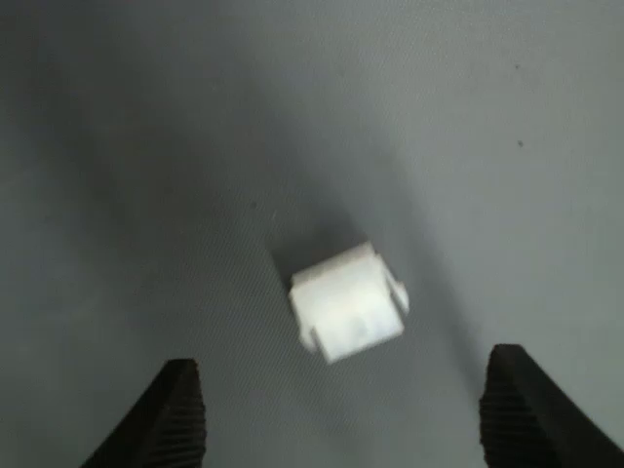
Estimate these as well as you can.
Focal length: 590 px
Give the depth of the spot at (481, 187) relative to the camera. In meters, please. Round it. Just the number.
0.16
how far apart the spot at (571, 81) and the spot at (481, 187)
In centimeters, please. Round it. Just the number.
3
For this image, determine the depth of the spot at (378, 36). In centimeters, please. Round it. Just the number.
15
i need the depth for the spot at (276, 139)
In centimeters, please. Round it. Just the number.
15
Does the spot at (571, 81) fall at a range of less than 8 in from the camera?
yep
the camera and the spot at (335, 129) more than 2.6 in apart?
yep
